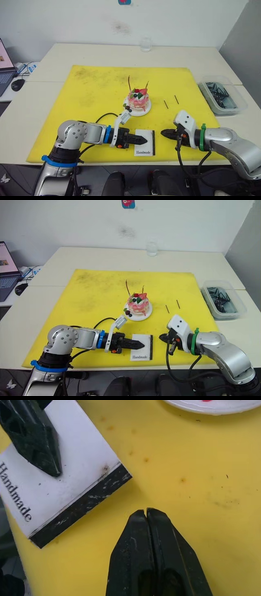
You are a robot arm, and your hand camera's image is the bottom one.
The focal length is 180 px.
<question>What distance separates the matchbox at <54, 492> from point <48, 520>? Measure in m.</question>
<answer>0.019</answer>
<question>What's the depth of the matchbox at <54, 492> in this frame? Measure in m.</question>
<answer>0.117</answer>
<question>Point <152, 558> and point <150, 462>: which one is nearer to the camera?</question>
<answer>point <152, 558></answer>
<question>Which one is more in the foreground, point <197, 411> or point <36, 533>?</question>
<answer>point <36, 533></answer>
<question>Compute the depth of point <259, 527> in camera coordinates. Measure in m.</question>
<answer>0.110</answer>
<question>Is point <48, 520> out past 0.3 m from the camera? Return a boolean.</question>
<answer>false</answer>
<question>Point <150, 462> from point <152, 558>, distance? Measure in m.</question>
<answer>0.092</answer>
<question>How far do you reckon point <36, 533> is from point <259, 527>? Measure in m.</question>
<answer>0.146</answer>
